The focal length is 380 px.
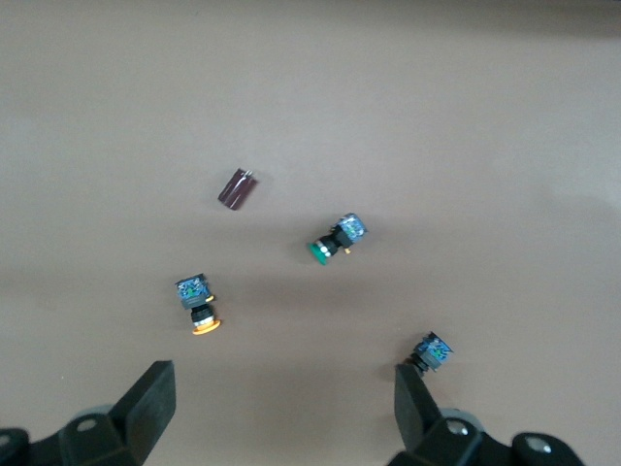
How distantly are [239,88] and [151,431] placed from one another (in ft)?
1.516

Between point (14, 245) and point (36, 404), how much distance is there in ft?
0.785

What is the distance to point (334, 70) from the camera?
1.662 feet

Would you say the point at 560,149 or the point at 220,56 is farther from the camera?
the point at 560,149

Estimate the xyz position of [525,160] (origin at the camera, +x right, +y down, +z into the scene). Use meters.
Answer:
(0.304, -0.106, 0.533)

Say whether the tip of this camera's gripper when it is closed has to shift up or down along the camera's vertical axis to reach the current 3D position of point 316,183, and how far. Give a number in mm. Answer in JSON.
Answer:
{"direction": "up", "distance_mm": 130}

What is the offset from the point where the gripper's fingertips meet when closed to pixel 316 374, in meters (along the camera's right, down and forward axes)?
(0.017, 0.150, 0.400)

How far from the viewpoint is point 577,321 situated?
56.9 centimetres

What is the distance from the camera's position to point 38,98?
0.497 metres

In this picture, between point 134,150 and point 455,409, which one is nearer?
point 134,150

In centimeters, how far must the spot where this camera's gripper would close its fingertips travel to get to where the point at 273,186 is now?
38.4

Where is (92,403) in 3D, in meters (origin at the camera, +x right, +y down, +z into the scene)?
(-0.329, 0.252, 0.555)

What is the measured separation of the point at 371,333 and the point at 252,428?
233 millimetres

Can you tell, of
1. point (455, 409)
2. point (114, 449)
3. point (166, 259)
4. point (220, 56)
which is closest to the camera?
point (114, 449)

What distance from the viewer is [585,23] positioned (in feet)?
1.681

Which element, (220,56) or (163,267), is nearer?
(220,56)

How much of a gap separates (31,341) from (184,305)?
0.794 feet

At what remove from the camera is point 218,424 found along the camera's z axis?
0.568 m

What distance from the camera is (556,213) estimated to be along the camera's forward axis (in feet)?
1.789

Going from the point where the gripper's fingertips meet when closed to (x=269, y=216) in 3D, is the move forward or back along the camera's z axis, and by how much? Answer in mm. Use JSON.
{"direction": "forward", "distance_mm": 366}

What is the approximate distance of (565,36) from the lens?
51.3 cm

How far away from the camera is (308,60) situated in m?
0.504

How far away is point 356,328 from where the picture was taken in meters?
0.556

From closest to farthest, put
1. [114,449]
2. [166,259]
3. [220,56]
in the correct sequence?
[114,449] < [220,56] < [166,259]

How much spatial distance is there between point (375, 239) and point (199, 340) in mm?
297

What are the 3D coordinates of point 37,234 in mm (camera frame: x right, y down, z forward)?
(-386, 0, 520)

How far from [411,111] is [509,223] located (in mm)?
218
